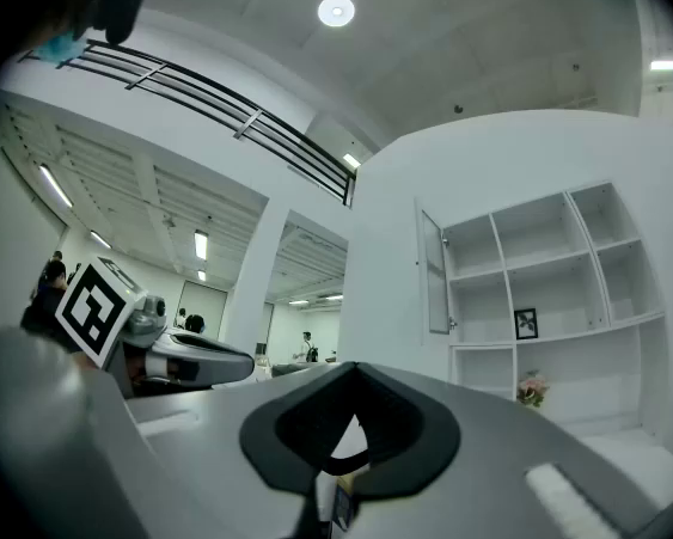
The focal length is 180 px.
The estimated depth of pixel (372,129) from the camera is 3051mm.
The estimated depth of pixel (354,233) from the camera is 1989mm.
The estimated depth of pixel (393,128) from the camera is 3465mm.
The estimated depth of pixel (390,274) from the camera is 1409mm.
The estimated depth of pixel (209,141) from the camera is 1246mm.
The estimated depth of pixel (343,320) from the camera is 1673mm.
